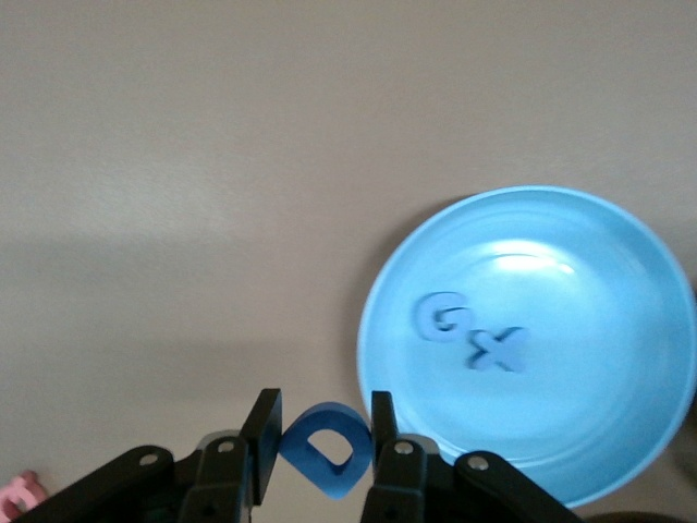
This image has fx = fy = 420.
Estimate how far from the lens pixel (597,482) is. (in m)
Pixel (597,482) sits about 0.256 m away.

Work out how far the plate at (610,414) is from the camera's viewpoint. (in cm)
Somewhere near 26.5 cm.

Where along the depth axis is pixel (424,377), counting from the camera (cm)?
The camera is 26.9 cm from pixel (424,377).

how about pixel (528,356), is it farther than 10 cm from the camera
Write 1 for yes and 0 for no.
1

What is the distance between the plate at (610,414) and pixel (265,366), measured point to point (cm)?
About 22.3 cm.

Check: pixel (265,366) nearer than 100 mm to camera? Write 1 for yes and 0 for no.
0

